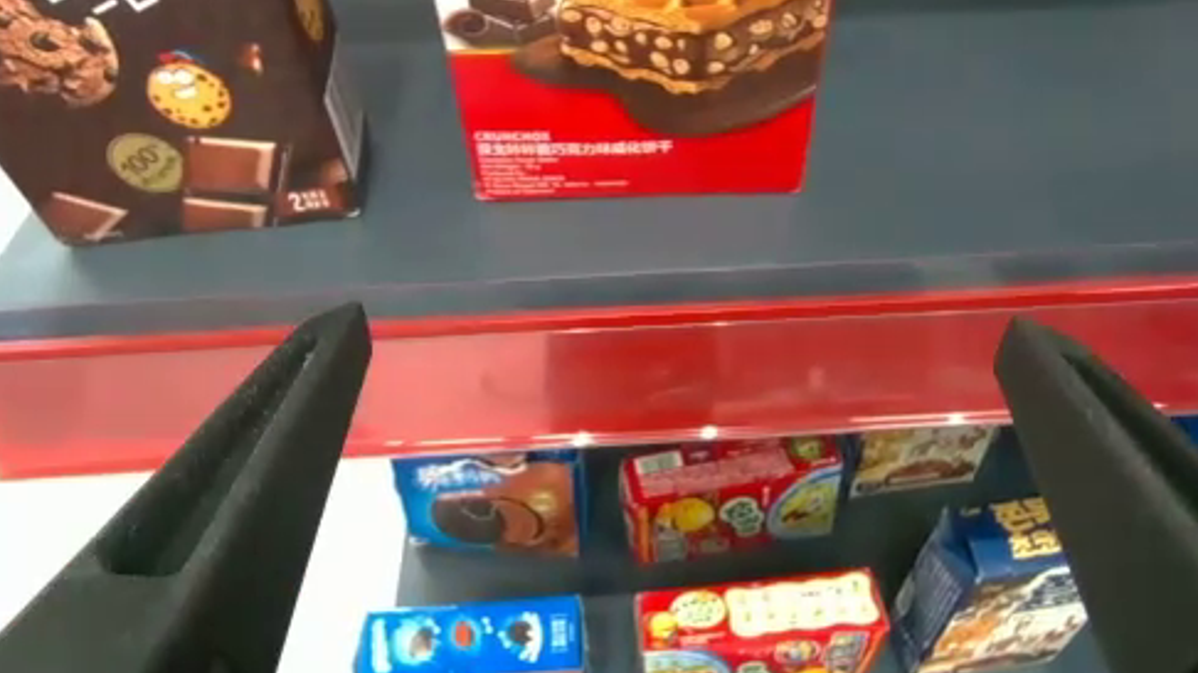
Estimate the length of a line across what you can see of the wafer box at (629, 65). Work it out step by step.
Real size ≈ 8.7 cm
Endpoints: (452, 65), (819, 65)
Size in pixels = 819 - 452 = 367 px
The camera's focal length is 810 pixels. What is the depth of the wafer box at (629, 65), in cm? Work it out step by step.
Depth = focal length · real size / size in pixels = 810 · 8.7 / 367 = 19.2 cm
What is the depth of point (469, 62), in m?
0.19
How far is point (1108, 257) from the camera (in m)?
0.21
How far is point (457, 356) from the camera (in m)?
0.20
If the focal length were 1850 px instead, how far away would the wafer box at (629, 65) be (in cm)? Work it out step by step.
Depth = focal length · real size / size in pixels = 1850 · 8.7 / 367 = 43.9 cm
